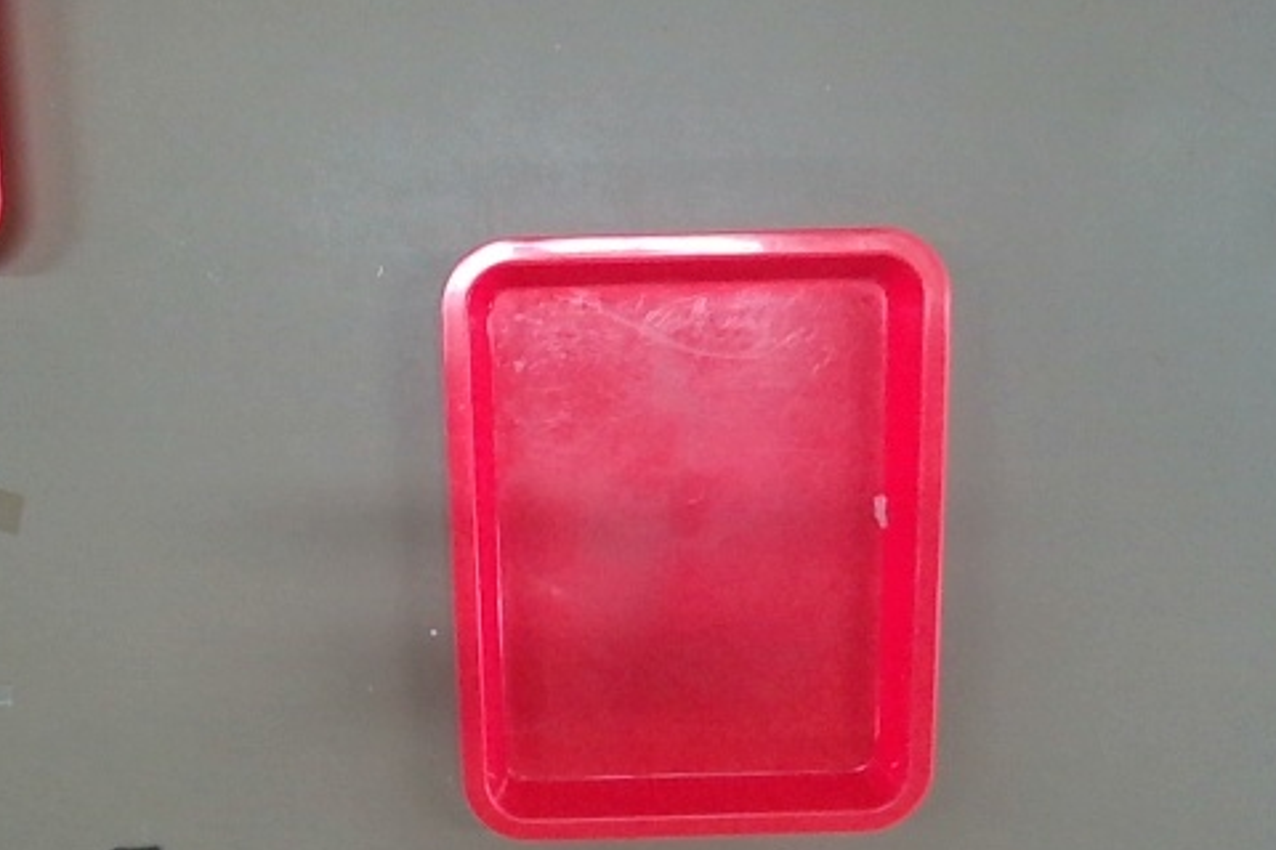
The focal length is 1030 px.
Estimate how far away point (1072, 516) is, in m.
0.578
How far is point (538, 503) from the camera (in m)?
0.579
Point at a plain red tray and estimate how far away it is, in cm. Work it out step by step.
Pixel: (695, 431)
Edges: (694, 237), (709, 832)
Span in pixels = √((709 − 694)² + (832 − 237)²) = 595 px
Actual span ≈ 32.6 cm
Distance = focal length × actual span / span in pixels = 1030 × 32.6 / 595 = 56.4 cm
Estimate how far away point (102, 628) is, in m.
0.594
